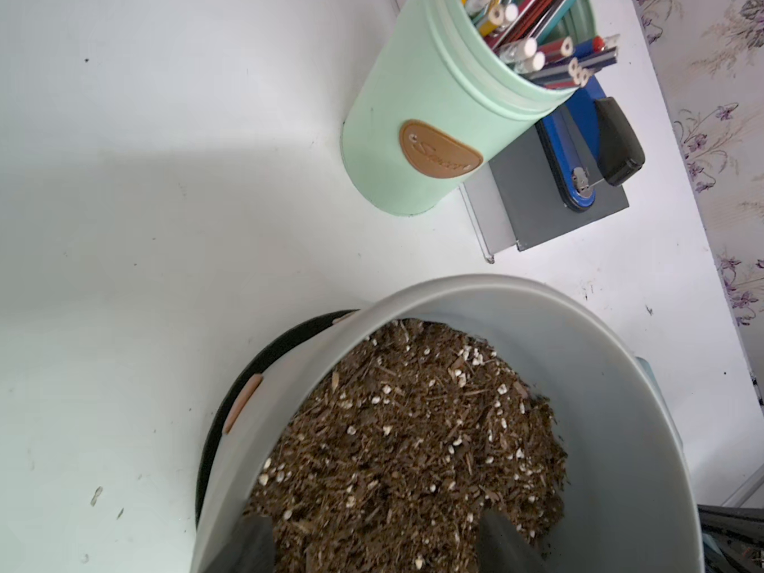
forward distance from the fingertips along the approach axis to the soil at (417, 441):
8.3 cm
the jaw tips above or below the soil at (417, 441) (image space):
Below
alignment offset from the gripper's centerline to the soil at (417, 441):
Right: 1.9 cm; down: 5.1 cm
